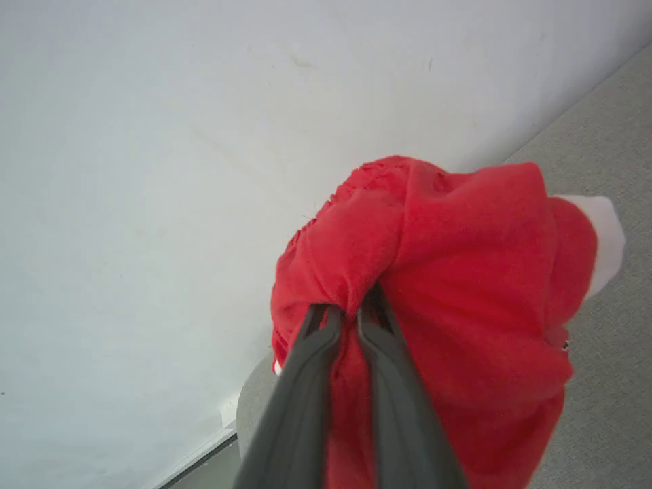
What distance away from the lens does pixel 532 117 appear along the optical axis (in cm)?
45.4

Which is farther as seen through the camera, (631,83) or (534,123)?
(534,123)

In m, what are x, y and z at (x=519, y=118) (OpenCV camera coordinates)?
(0.281, -0.183, 0.450)

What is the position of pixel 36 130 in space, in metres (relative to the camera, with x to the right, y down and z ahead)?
(-0.269, -0.106, 0.325)

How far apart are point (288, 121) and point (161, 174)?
0.154 metres

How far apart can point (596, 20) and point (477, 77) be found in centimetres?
16.7

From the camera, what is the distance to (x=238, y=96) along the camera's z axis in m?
0.344

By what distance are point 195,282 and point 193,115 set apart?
0.270 m

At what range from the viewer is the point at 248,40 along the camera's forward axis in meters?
0.307

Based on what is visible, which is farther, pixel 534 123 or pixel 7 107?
pixel 534 123

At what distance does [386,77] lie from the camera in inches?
14.21

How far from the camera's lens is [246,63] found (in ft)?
1.055

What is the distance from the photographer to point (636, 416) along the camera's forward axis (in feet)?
0.748

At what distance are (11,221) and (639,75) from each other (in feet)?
2.501

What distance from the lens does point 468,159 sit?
0.485 meters

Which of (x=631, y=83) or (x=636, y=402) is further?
(x=631, y=83)

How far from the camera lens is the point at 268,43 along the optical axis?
312mm
